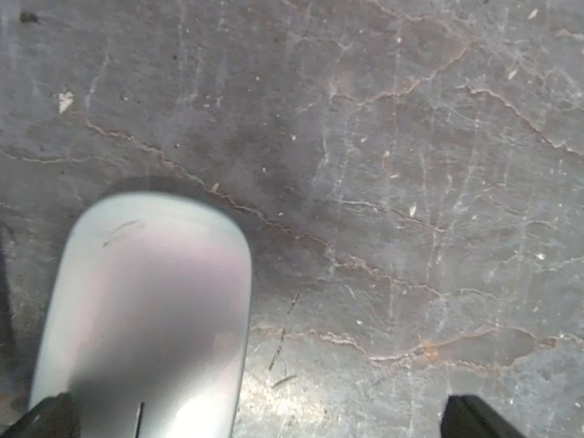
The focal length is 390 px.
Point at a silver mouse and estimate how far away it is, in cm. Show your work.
Position in the image: (145, 325)
Edges: (36, 363), (237, 398)
Size in pixels = √((237 - 36)² + (398 - 363)²) = 204 px
True size ≈ 5.6 cm
Depth = focal length · true size / size in pixels = 390 · 5.6 / 204 = 10.7 cm
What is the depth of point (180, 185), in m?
0.12
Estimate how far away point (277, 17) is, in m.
0.13
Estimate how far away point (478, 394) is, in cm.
16.7
